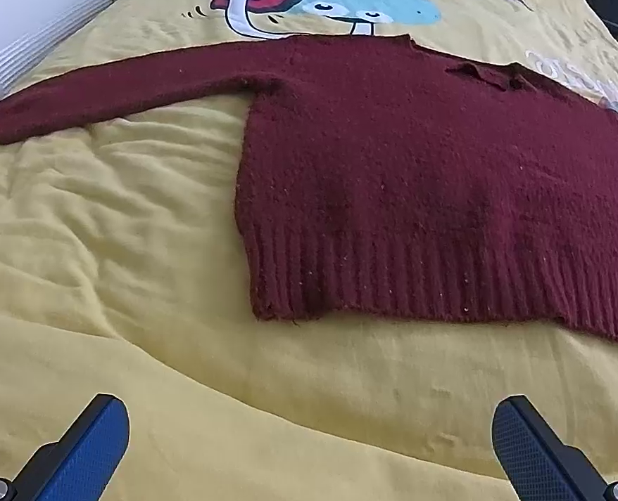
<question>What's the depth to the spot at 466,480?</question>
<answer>208mm</answer>
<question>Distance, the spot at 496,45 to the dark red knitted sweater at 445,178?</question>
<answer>434mm</answer>
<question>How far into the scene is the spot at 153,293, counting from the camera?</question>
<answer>280mm</answer>
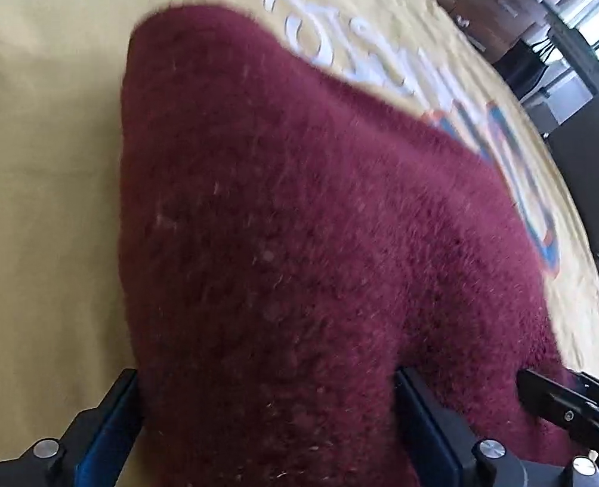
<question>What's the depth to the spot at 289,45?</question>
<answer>264mm</answer>
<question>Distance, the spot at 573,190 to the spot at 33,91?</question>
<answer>1225mm</answer>
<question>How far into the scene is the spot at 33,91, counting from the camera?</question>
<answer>143mm</answer>
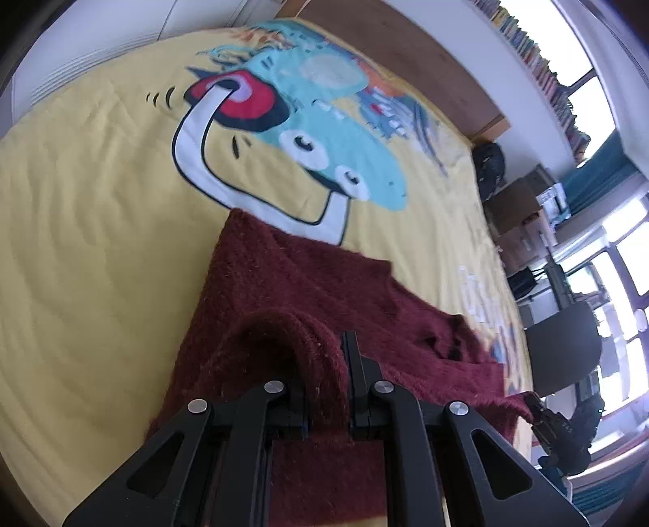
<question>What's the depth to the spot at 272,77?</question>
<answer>432mm</answer>
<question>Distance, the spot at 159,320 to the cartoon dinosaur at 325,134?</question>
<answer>424mm</answer>
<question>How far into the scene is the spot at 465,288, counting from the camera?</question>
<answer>484mm</answer>
